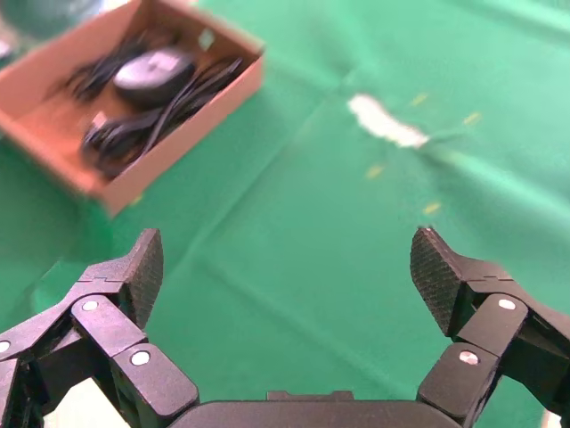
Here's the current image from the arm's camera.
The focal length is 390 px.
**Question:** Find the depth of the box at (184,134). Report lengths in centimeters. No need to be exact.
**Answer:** 39

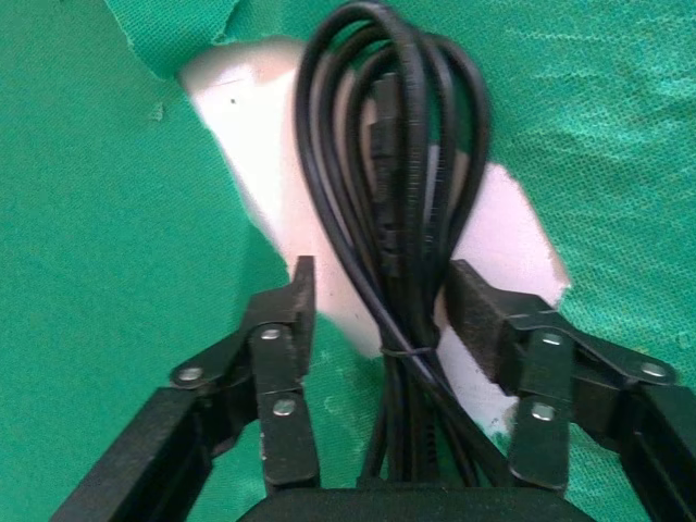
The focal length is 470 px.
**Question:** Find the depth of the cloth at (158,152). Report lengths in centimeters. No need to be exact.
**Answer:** 20

